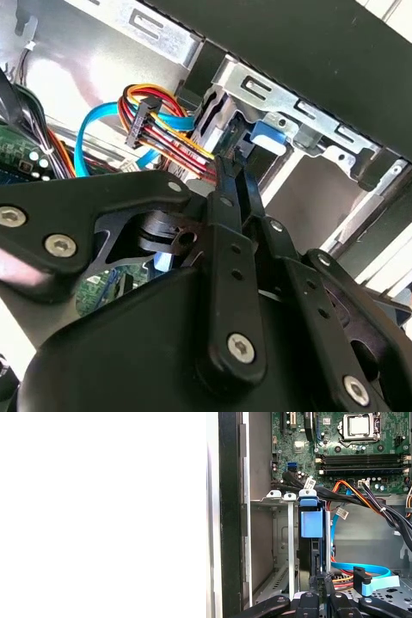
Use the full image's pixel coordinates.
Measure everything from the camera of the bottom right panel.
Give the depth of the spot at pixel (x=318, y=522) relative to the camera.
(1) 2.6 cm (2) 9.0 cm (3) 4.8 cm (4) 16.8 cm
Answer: (4) 16.8 cm
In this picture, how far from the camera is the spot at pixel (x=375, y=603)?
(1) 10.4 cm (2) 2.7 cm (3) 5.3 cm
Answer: (1) 10.4 cm
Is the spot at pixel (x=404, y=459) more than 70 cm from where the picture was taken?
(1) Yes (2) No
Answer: (2) No
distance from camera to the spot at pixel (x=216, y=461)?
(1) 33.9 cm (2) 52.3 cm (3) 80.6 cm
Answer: (1) 33.9 cm
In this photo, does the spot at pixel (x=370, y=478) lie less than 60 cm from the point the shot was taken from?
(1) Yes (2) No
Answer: (1) Yes
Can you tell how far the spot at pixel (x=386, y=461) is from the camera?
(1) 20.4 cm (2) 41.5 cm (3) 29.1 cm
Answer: (3) 29.1 cm
